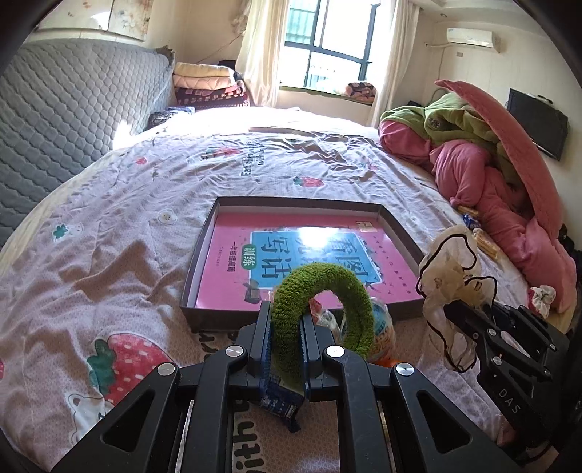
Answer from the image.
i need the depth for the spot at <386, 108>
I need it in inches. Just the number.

92

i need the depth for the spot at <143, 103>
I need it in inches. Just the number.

33

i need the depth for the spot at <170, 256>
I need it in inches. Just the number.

11

